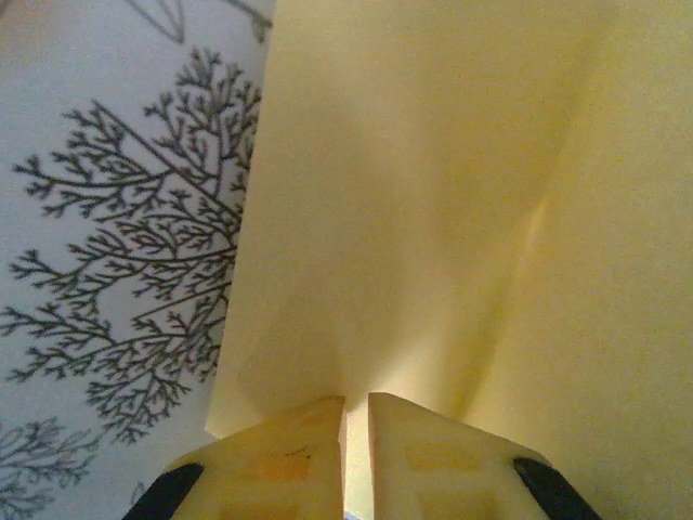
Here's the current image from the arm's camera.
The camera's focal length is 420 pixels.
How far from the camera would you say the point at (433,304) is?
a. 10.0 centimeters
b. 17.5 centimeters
a.
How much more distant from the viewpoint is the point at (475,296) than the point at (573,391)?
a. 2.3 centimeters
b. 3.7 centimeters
a.
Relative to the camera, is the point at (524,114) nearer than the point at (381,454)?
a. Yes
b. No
b.
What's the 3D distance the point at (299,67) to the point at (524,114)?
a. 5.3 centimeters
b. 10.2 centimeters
a.
